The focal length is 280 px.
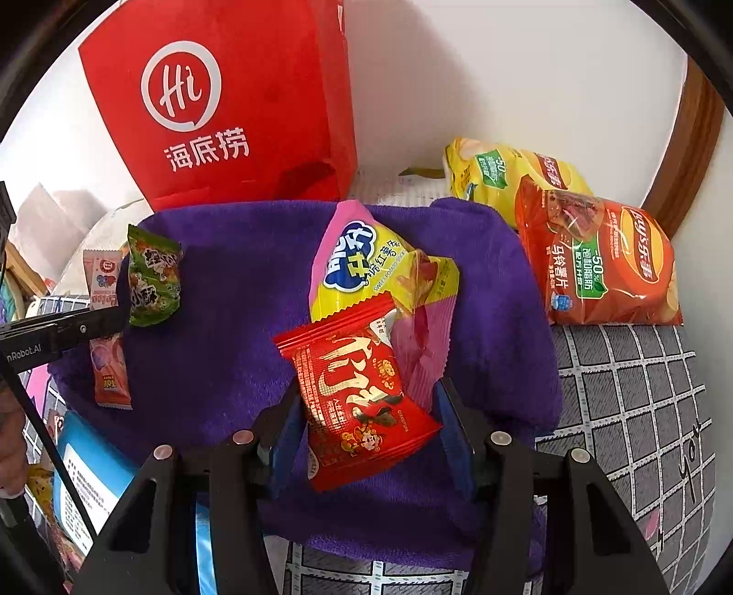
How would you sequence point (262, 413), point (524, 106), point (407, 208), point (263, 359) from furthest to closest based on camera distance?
point (524, 106), point (407, 208), point (263, 359), point (262, 413)

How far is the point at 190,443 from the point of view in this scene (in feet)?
0.44

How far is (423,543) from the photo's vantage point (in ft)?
0.29

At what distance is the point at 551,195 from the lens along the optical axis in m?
0.16

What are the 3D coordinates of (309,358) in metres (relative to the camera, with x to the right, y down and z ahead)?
(-0.026, 0.019, 0.111)

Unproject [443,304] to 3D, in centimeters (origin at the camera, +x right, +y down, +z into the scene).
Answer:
(4.2, -0.4, 16.4)

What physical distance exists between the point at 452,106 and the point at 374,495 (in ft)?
1.15

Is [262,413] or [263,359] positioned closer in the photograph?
[262,413]

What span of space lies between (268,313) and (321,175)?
0.387ft

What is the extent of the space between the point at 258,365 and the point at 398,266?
0.352ft

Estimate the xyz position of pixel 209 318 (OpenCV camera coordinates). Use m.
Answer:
(-0.121, 0.005, 0.185)

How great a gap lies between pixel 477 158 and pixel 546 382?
195 mm

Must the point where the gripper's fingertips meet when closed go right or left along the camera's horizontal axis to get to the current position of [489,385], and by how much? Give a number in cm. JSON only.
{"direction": "right", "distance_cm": 6.1}

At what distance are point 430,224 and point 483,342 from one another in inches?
3.64

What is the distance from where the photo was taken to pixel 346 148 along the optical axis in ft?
0.77

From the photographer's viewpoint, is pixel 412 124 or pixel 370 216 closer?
pixel 370 216

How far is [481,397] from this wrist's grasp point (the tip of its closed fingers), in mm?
60

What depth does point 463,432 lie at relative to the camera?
79mm

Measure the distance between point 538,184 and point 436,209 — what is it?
0.10m

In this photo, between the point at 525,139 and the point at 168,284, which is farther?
the point at 525,139

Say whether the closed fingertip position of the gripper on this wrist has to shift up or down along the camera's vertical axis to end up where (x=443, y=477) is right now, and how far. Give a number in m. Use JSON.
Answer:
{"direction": "down", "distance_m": 0.048}

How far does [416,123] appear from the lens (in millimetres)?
262

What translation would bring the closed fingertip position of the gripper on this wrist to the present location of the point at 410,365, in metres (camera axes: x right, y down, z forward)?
(0.018, -0.010, 0.008)

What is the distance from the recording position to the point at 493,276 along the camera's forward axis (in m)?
0.16

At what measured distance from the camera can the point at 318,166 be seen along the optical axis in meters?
0.20

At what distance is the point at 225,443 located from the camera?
0.07m

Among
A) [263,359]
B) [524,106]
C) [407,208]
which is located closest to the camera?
[263,359]
